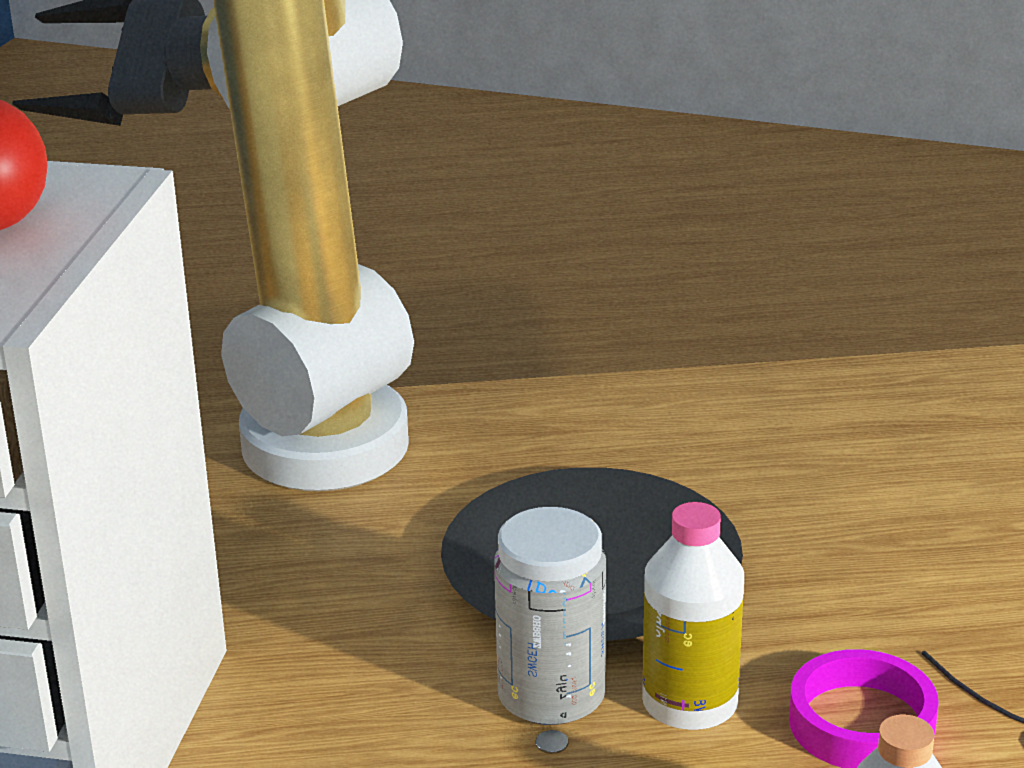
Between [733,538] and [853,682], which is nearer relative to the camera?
[853,682]

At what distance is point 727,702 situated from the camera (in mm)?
1300

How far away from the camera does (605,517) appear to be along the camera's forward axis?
150.5 cm

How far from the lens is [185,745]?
1295 millimetres

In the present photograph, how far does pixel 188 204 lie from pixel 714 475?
278.2cm

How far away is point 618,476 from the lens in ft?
5.025

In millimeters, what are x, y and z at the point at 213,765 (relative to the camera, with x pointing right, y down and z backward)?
(-190, 243, -1278)

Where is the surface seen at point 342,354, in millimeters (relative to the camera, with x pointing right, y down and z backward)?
(-127, -22, -1510)

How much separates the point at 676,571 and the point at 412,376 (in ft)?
7.583

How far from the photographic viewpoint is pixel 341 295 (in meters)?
1.507

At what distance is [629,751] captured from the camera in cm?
128.2

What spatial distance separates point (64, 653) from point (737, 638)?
42.7 cm

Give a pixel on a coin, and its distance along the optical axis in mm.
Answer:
(552,741), 1289 mm

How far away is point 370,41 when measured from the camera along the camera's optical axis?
4.977 ft

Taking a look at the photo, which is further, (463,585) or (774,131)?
(774,131)

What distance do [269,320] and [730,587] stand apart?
0.433m

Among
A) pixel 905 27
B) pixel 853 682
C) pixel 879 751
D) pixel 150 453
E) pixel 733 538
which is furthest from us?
pixel 905 27

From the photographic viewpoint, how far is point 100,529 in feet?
3.708
